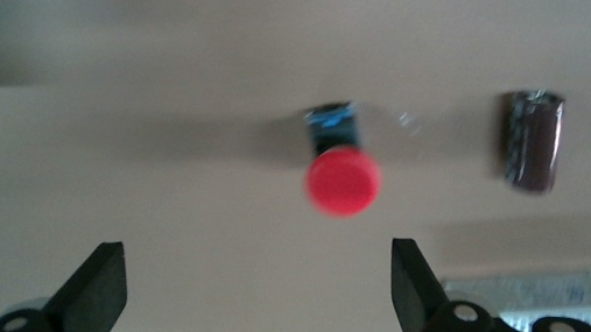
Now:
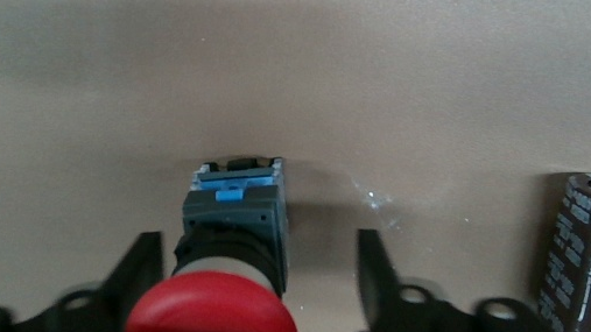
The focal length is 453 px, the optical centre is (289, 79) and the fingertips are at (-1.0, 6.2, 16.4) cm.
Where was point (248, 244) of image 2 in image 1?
[347, 142]
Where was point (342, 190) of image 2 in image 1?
[387, 115]
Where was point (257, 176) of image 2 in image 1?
[342, 111]
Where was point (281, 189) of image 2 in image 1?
[355, 118]
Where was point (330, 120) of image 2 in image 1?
[376, 77]
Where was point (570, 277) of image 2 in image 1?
[517, 147]
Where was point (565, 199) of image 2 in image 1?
[510, 108]
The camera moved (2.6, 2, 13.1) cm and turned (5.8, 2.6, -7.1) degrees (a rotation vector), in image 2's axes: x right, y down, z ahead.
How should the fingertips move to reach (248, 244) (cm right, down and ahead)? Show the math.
Same point in image 1: (347, 142)
Lens distortion: small
Without the rotation = (347, 142) rotated by (-5.8, -2.6, 7.1) degrees = (316, 195)
Shift in x = 316 - 248 = 68 px
Pixels from centre = 316 - 289 = 27 px
Depth = (focal length * move right - pixels from centre * move ahead) / shift = (453 * 2.6 - 27 * 13.1) / 68 = (1177.8 - 353.7) / 68 = 824.1 / 68 = 12.1 cm
Right of the camera = (x - centre x) * depth / focal length = (248 - 289) * 12.1 / 453 = -1.1 cm
Down from the camera = (y - centre y) * depth / focal length = (244 - 79) * 12.1 / 453 = 4.4 cm
Offset = (right, down, depth) - fingertips = (-1.1, 4.4, 12.1) - (-1.0, 6.2, 16.4) = (-0.1, -1.8, -4.3) cm
Between the fingers? no
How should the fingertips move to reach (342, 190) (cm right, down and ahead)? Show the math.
Same point in image 1: (387, 115)
Lens distortion: small
Without the rotation = (387, 115) rotated by (-5.8, -2.6, 7.1) degrees = (359, 172)
Shift in y = 172 - 190 = -18 px
Pixels from centre = 172 - 79 = 93 px
Depth = (focal length * move down - pixels from centre * move ahead) / shift = (453 * 2 - 93 * 13.1) / (-18) = (906 - 1218.3) / (-18) = -312.3 / (-18) = 17.4 cm
Right of the camera = (x - centre x) * depth / focal length = (342 - 289) * 17.4 / 453 = 2.0 cm
Down from the camera = (y - centre y) * depth / focal length = (190 - 79) * 17.4 / 453 = 4.3 cm
Offset = (right, down, depth) - fingertips = (2.0, 4.3, 17.4) - (-1.0, 6.2, 16.4) = (3.0, -1.9, 1.0) cm
Between the fingers? maybe
